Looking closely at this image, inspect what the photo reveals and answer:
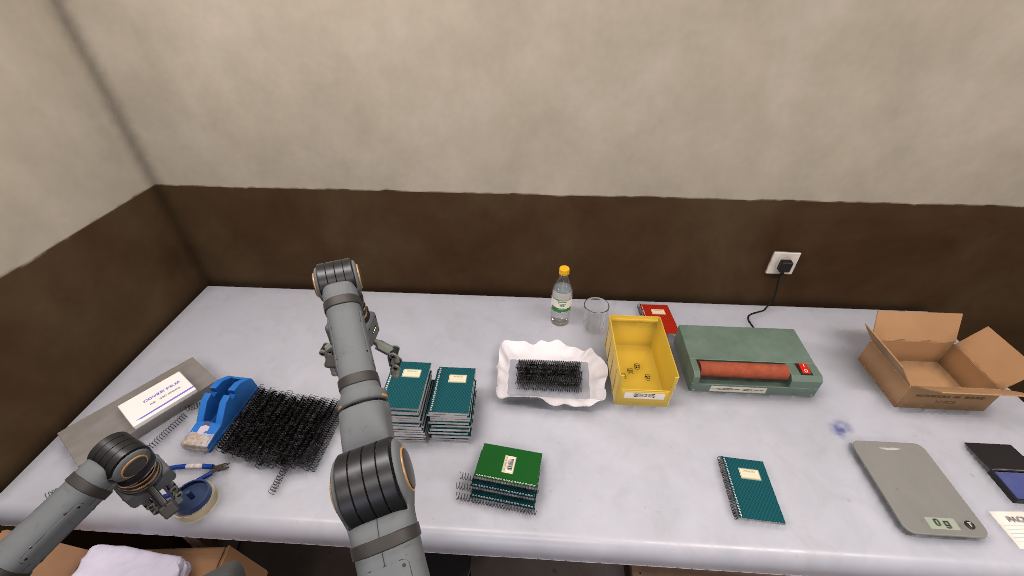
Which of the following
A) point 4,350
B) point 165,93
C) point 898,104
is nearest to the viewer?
point 4,350

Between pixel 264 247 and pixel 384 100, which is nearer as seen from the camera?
pixel 384 100

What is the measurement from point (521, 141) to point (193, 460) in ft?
3.844

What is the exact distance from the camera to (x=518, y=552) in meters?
0.927

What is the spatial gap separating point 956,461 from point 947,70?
3.131 ft

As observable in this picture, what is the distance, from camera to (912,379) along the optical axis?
4.111 feet

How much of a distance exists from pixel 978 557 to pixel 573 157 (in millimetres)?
1262

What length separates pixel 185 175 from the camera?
1365 mm

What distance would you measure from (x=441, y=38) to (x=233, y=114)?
0.646 metres

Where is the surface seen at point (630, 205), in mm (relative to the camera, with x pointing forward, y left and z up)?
(1339, -364, 253)

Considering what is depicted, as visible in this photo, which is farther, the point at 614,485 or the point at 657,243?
the point at 657,243

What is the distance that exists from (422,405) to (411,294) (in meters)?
0.597

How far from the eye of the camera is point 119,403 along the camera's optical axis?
1158 mm

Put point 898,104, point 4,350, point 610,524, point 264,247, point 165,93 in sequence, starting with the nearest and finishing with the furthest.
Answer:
1. point 610,524
2. point 4,350
3. point 898,104
4. point 165,93
5. point 264,247

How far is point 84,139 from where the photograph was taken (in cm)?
117.1

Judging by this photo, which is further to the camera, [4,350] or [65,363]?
[65,363]

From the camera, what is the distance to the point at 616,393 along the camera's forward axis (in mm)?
1161

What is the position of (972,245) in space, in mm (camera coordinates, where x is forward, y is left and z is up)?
(1355, -1431, 132)

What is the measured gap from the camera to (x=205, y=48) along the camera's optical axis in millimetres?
1137

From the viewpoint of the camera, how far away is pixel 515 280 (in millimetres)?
1541

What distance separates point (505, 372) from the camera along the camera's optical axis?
4.168 ft

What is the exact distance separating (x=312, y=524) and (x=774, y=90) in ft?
4.971

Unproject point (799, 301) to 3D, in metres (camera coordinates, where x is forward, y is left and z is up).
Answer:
(1.525, -1.006, -0.047)
